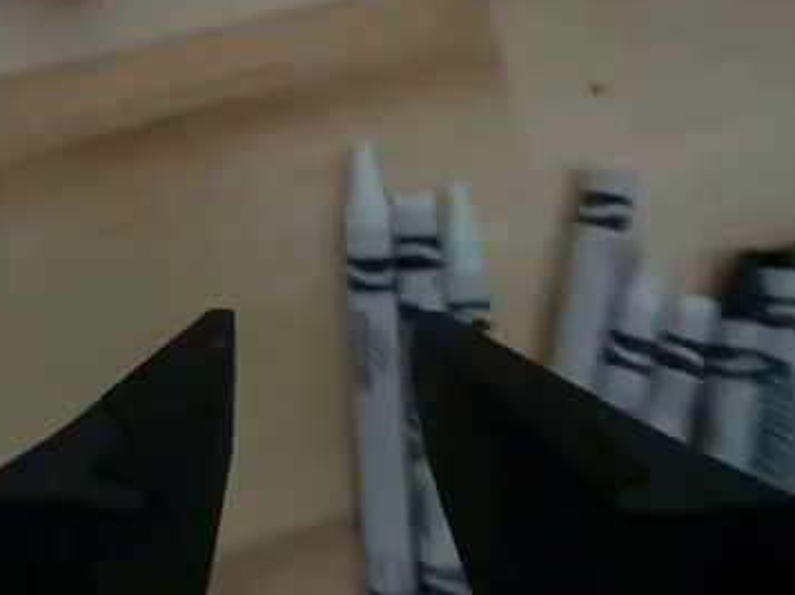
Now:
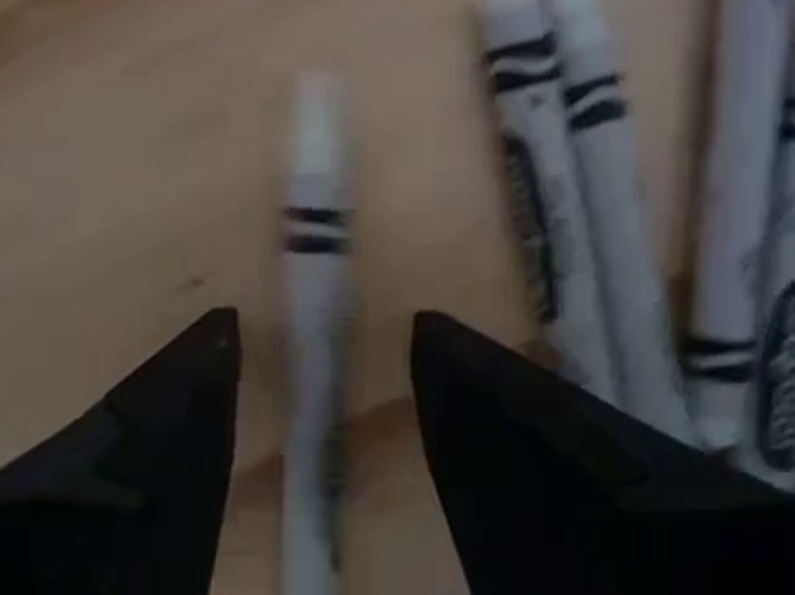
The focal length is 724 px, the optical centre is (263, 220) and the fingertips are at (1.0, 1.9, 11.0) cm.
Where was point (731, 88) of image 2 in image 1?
[570, 321]
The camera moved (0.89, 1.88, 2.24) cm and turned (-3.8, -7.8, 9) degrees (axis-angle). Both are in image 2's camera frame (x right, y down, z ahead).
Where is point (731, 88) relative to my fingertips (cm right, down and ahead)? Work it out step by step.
Same point in image 1: (570, 321)
Lens distortion: small
Corrected for the turn = (570, 321) rotated by (3.8, 7.8, -9) degrees = (701, 218)
Parallax in y = 218 - 88 = 130 px
Pixels from centre = 218 - 220 = -2 px
Depth = (focal length * move down - pixels from centre * move ahead) / parallax = (724 * 1.88 - (-2) * 2.24) / 130 = (1361.12 - (-4.48)) / 130 = 1365.6 / 130 = 10.5 cm
Right of the camera = (x - centre x) * depth / focal length = (731 - 263) * 10.5 / 724 = 6.8 cm
Down from the camera = (y - centre y) * depth / focal length = (88 - 220) * 10.5 / 724 = -1.9 cm
Offset = (right, down, depth) - fingertips = (6.8, -1.9, 10.5) - (1.0, 1.9, 11.0) = (5.8, -3.8, -0.5) cm
Would closing now pinch that exact spot? no
